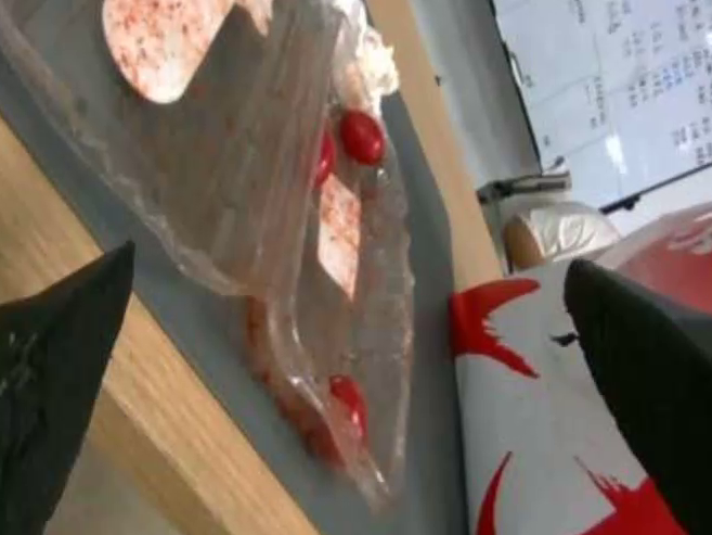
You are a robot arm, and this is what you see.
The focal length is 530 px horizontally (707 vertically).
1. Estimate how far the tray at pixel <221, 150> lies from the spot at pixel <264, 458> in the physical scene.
That's roughly 3.6 inches.
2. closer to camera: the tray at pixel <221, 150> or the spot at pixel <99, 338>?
It looks like the spot at pixel <99, 338> is nearer.
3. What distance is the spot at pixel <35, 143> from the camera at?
5.2 inches, roughly.
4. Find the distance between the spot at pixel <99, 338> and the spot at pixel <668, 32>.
Somewhere around 123.1 inches.
